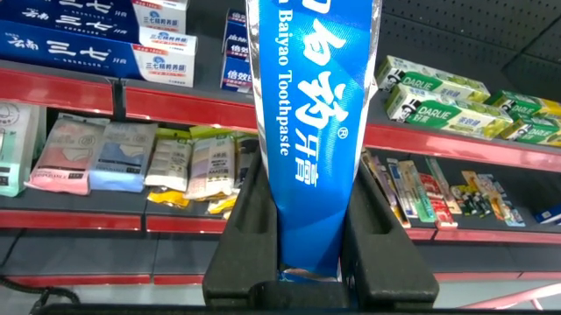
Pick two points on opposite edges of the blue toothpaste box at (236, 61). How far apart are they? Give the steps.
Real size ≈ 6.9 cm
Edge pixels: (236, 39), (236, 91)
Size in the image = 91 − 39 = 52 px
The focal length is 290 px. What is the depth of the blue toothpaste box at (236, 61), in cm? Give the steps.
Distance = focal length × real size / size in the image = 290 × 6.9 / 52 = 38.5 cm
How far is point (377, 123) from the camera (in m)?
0.466
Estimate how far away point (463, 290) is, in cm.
133.6
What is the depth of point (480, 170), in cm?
110.1
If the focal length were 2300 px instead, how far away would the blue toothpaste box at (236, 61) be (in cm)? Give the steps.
Distance = focal length × real size / size in the image = 2300 × 6.9 / 52 = 305.2 cm
